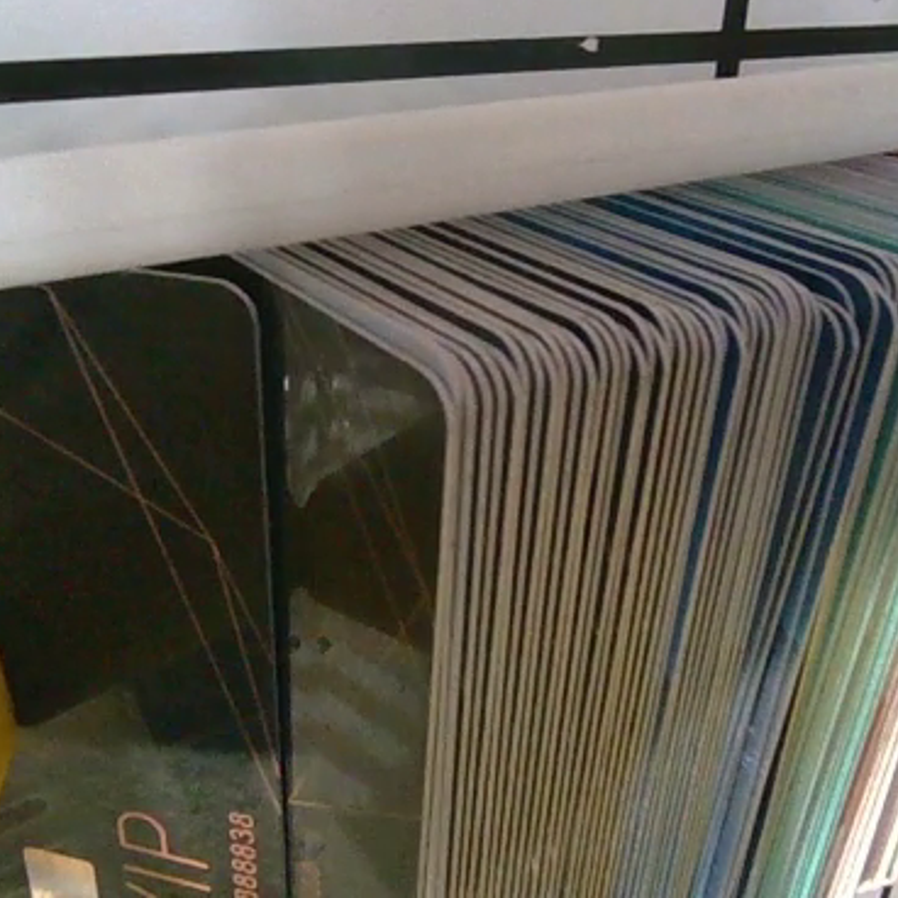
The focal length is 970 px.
### My fingers need to get to the credit cards seen at (652,533). Left or right, up or down, forward or back, by how much each? A rough figure will do. Reply in plain English.
Relative to the jaws and in their own frame, the credit cards seen at (652,533) is 0 in to the right, 1 in up and 1 in back.

### My hand camera: how far up or down to the pale plastic tray seen at (406,164) from my aim? A rough figure will do. Reply in plain English.
In the wrist view, the vertical jog that puts the tool tip in line with the pale plastic tray seen at (406,164) is 2 in up.

